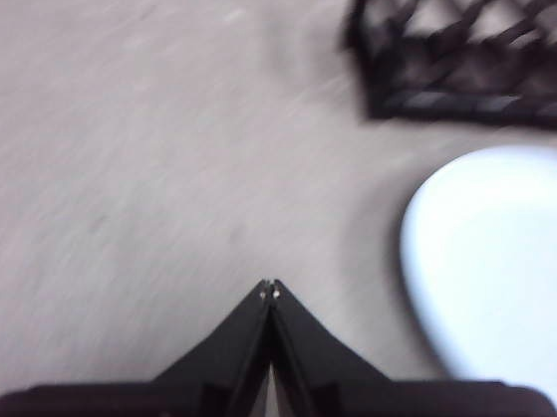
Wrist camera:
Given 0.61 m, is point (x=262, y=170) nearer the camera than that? Yes.
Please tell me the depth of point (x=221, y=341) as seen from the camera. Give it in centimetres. Depth: 9.3 cm.
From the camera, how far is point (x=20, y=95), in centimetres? It's 30.8 cm away.
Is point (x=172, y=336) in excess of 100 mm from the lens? Yes.
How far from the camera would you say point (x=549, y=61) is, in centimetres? Point (x=549, y=61) sits about 37.9 cm away.
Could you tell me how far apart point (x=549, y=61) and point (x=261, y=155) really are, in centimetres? ~26.1 cm
